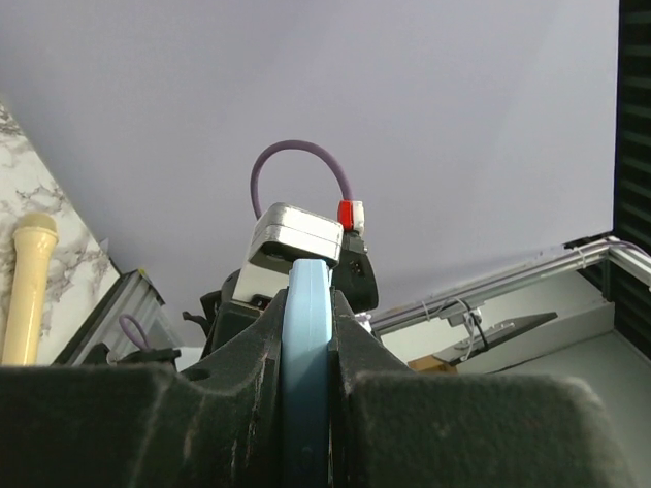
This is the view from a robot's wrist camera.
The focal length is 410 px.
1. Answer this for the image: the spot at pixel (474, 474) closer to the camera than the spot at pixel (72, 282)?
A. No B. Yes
B. Yes
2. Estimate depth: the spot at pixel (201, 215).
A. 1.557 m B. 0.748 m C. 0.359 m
B. 0.748 m
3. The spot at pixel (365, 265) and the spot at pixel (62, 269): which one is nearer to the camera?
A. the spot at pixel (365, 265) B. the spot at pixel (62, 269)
A. the spot at pixel (365, 265)
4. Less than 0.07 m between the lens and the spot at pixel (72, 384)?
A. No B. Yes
B. Yes
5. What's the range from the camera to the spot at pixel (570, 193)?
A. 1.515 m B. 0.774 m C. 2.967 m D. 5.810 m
B. 0.774 m
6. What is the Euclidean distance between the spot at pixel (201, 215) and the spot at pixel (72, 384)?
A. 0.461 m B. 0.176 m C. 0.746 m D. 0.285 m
C. 0.746 m
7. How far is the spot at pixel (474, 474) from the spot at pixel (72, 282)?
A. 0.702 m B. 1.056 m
A. 0.702 m
